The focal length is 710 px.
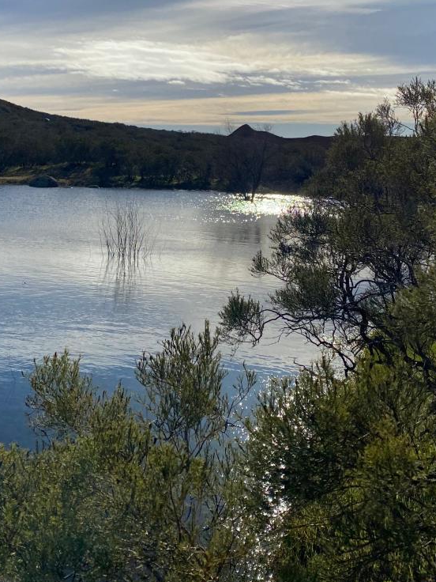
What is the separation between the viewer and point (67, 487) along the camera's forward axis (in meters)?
8.09

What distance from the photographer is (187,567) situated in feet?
22.1

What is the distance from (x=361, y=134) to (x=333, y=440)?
15.3 metres

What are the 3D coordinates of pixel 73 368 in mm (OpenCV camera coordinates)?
(-2308, 1214, 11270)

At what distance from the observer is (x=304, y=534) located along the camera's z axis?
7.66 m

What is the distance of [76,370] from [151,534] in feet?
14.2

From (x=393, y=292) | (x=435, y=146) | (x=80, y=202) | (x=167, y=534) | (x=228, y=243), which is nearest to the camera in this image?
(x=167, y=534)

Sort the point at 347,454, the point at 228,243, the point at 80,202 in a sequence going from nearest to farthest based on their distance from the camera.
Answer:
the point at 347,454 → the point at 228,243 → the point at 80,202

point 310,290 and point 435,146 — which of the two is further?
point 310,290

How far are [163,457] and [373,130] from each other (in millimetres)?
14044

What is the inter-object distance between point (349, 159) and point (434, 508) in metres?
15.4

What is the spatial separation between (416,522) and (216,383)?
573 centimetres

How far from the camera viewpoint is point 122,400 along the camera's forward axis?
393 inches

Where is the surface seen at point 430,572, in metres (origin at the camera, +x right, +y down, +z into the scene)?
(1.83, 2.43, 6.62)

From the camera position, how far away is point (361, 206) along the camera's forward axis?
15540 millimetres

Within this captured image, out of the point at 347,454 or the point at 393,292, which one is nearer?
the point at 347,454

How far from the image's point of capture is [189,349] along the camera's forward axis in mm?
10813

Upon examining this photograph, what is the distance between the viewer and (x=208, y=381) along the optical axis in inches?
418

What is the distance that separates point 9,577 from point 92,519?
1366 mm

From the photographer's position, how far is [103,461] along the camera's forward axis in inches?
313

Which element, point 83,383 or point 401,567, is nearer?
point 401,567

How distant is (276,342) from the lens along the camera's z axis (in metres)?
23.7

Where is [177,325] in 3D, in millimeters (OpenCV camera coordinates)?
(-1515, 1237, 26190)
